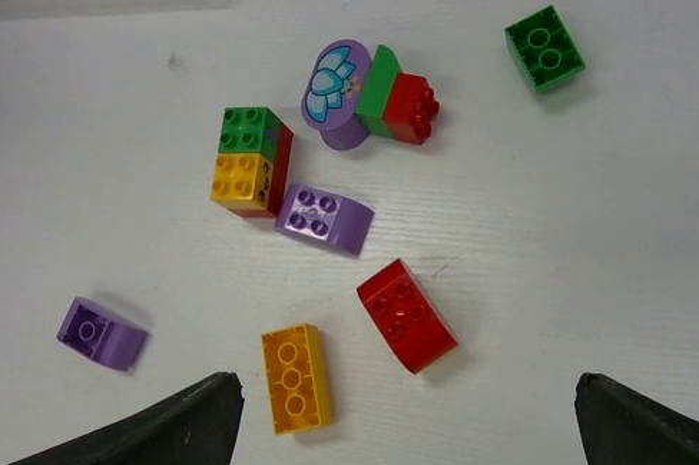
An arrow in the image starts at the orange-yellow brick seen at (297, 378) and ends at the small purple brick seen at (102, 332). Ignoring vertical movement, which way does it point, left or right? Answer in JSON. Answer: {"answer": "left"}
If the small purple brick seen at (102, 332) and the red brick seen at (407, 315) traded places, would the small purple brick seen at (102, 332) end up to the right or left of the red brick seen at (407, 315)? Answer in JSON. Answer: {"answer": "right"}
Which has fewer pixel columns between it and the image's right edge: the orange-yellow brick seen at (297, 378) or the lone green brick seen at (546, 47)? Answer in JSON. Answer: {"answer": "the lone green brick"}
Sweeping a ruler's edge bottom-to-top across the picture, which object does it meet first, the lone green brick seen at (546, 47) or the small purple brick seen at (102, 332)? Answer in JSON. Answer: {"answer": "the small purple brick"}
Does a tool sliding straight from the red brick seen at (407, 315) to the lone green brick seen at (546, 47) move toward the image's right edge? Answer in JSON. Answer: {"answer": "yes"}
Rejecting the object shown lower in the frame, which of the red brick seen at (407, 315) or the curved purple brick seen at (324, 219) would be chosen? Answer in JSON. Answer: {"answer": "the curved purple brick"}
